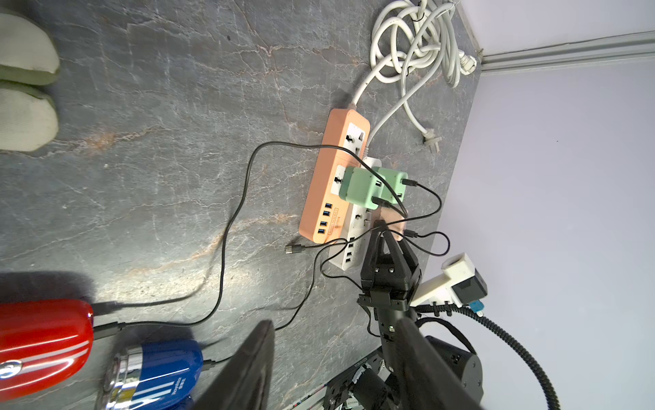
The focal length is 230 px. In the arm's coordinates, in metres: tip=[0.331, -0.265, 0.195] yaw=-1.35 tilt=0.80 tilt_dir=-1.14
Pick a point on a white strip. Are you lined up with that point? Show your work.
White strip: pixel (62, 351)
Spot straight below the gripper: (196, 216)
Gap right in the image ≈ -0.095 m
Gap up in the image ≈ -0.053 m
Image right, in the arm's axes = (cos(yaw), sin(yaw)) = (cos(-1.35), sin(-1.35)) = (0.219, -0.976)
Image up, in the arm's axes = (-sin(yaw), cos(yaw)) = (0.976, 0.219)
Move = gap right × image right + gap up × image up = -0.095 × (0.219, -0.976) + (-0.053) × (0.976, 0.219) = (-0.073, 0.081) m
Goal = tip + move = (0.331, -0.265) + (-0.073, 0.081) = (0.258, -0.184) m
Distance to move = √((-0.073)² + 0.081²) = 0.109 m
Lined up (within 0.02 m)? 0.109 ≥ 0.02, so no
